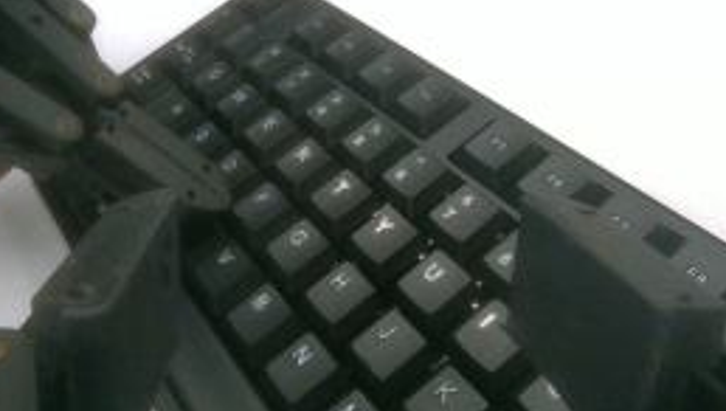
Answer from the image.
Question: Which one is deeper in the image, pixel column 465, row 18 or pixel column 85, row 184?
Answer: pixel column 465, row 18

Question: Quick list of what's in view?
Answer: Black keyboard, dark gripper parts, white surface

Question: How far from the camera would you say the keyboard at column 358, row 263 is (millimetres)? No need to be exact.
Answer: 163

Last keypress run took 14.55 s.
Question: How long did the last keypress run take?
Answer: 14.55 s

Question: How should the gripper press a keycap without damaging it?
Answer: Come straight down on the middle of the cap with light force and lift off as soon as it clicks.

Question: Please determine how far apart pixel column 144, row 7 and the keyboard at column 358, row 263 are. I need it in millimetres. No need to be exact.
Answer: 201

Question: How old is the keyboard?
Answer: Can't tell its age from a photo.

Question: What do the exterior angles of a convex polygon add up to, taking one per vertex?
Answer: They always add up to 360 degrees.

